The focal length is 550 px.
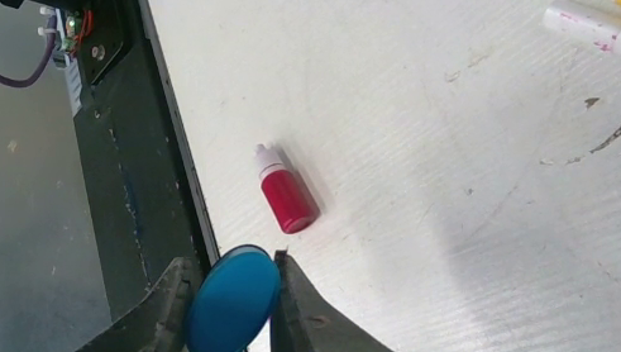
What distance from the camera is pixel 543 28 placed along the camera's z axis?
25.0 cm

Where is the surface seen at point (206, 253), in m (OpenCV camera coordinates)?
(-0.075, 0.056, 0.386)

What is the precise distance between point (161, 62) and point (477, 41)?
0.887 ft

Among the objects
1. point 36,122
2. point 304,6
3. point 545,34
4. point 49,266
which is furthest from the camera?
point 36,122

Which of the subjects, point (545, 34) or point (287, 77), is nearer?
point (545, 34)

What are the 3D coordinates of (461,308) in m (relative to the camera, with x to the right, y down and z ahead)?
(0.069, 0.062, 0.261)

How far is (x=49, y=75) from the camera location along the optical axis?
0.566 meters

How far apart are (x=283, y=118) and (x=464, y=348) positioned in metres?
0.166

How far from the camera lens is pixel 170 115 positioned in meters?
0.428

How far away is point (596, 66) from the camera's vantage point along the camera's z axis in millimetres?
236

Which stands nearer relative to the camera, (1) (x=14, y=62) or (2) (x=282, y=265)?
(2) (x=282, y=265)

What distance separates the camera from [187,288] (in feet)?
0.379

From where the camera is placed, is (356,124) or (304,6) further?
(304,6)

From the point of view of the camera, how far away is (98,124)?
486 mm

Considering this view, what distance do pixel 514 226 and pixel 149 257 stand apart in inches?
10.96

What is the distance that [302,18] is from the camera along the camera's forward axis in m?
0.336

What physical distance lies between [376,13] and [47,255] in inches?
16.99

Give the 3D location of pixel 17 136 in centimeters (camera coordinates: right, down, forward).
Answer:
(-35.4, -4.9, 62.0)

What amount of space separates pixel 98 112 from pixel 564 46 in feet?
1.267

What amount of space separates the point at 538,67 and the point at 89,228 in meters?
0.399

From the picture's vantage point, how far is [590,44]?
0.780ft

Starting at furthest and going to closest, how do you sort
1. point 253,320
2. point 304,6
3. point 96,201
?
point 96,201
point 304,6
point 253,320

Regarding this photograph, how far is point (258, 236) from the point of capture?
0.346 metres
